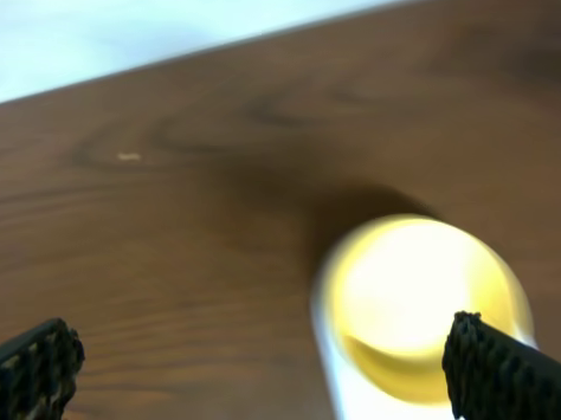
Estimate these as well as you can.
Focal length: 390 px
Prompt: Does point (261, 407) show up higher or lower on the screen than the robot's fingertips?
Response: lower

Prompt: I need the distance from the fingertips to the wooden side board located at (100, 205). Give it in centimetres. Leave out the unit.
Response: 32.3

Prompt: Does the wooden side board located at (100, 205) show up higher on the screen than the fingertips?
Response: yes

